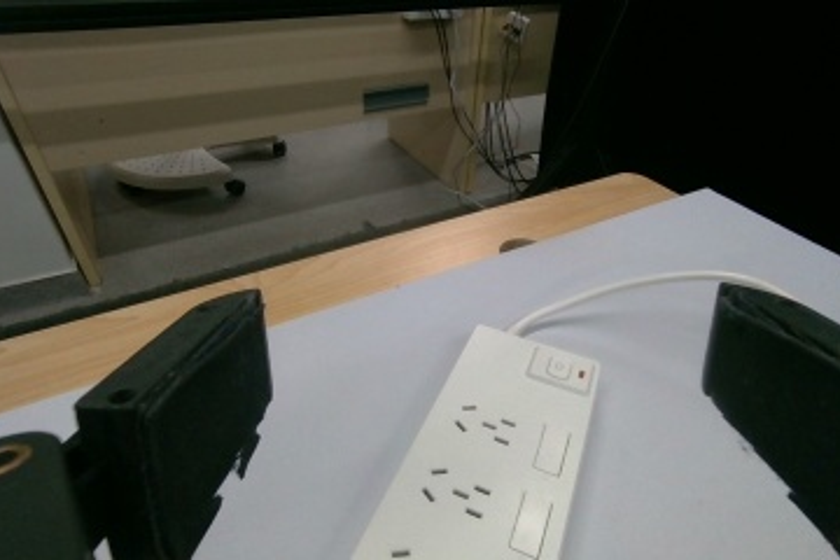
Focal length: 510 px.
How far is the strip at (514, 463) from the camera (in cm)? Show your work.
Actual span ≈ 8.5 cm
Edge pixels: (415, 441), (576, 478)
Span in pixels = √((576 - 415)² + (478 - 441)²) = 165 px
Depth = focal length · actual span / span in pixels = 510 · 8.5 / 165 = 26.3 cm
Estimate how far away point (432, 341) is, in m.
0.36
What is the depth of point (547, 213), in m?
0.55
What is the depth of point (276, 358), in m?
0.34
